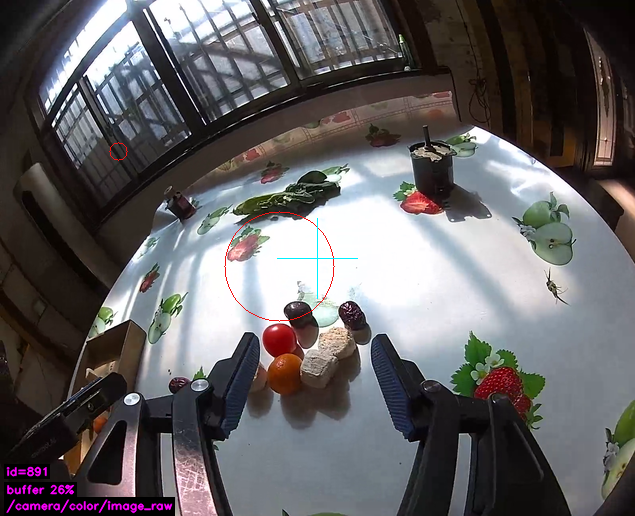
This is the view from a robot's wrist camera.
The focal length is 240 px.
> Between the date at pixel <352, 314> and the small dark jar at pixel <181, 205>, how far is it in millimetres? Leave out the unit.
594
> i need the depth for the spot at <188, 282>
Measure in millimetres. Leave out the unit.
354
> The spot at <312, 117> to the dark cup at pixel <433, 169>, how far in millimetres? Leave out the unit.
958
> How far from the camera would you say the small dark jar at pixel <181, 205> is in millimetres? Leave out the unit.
579
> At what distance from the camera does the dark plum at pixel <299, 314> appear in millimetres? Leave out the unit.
214
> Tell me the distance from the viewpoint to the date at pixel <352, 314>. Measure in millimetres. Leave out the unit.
197
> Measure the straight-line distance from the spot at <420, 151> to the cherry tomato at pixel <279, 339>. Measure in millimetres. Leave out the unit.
282
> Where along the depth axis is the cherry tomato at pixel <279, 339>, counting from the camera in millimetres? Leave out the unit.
196
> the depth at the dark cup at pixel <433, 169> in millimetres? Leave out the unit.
254
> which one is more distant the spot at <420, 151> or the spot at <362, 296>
spot at <420, 151>
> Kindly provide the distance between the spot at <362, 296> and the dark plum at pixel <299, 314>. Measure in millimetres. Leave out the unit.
61
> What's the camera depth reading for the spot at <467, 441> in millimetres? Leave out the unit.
108
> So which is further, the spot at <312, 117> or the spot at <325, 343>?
spot at <312, 117>
